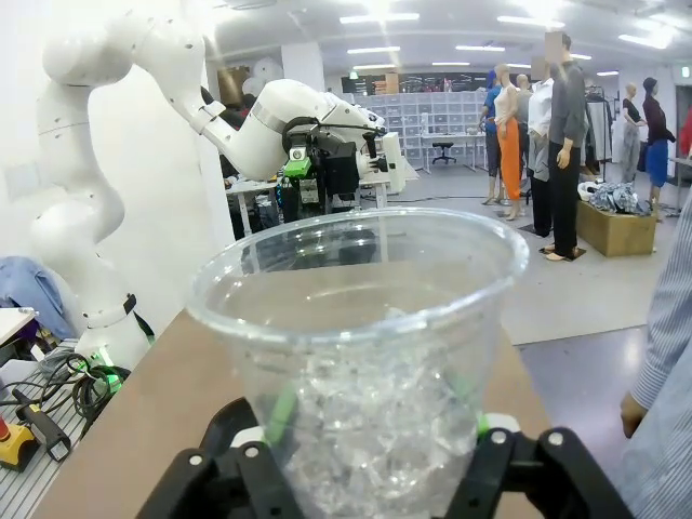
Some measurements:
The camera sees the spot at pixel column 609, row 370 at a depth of 1.64 m.
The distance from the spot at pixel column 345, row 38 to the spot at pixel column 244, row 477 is 6.03 m.
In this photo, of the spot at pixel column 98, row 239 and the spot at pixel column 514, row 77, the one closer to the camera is the spot at pixel column 98, row 239.
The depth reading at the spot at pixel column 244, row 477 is 0.09 m.
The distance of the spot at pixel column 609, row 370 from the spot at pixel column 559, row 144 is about 1.85 m.
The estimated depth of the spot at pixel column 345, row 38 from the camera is 5.04 m.
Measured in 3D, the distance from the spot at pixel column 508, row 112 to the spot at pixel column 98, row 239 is 4.22 m.
